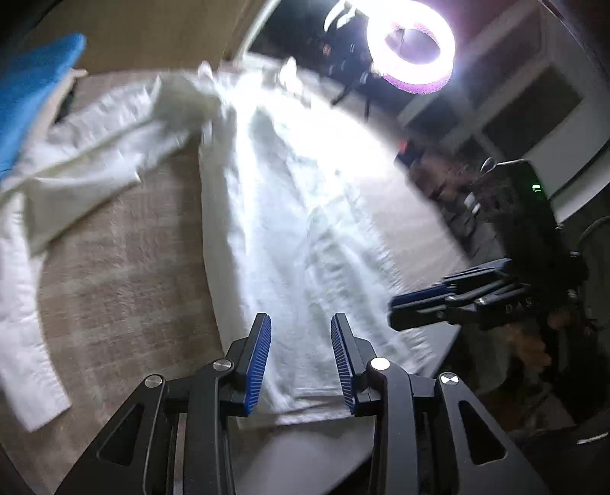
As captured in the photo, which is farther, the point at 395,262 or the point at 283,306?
the point at 395,262

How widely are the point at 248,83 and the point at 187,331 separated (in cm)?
42.2

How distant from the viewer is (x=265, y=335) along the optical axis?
0.104m

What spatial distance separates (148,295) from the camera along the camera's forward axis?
14.0cm

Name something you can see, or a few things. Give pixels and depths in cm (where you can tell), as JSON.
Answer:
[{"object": "beige checked woven cloth", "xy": [126, 289], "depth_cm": 13.2}, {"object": "long white cotton shirt", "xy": [290, 213], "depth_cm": 24.0}, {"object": "ring lamp", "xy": [412, 42]}]

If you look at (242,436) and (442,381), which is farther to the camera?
(242,436)

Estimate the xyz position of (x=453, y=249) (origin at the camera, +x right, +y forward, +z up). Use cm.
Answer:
(37.7, 49.9, 1.7)

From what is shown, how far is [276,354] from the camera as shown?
0.168 meters

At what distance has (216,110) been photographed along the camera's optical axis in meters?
0.230

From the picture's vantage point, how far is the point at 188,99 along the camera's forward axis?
207 millimetres

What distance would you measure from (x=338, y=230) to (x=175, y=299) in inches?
7.71

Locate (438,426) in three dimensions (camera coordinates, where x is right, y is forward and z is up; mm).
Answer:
(41, 48, -52)

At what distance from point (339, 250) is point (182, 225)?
166mm

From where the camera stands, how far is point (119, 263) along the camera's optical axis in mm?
136

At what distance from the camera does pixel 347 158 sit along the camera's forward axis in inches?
15.24

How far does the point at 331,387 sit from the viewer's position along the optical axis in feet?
0.579

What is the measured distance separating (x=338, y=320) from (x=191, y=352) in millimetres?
106

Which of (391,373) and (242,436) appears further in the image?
(242,436)
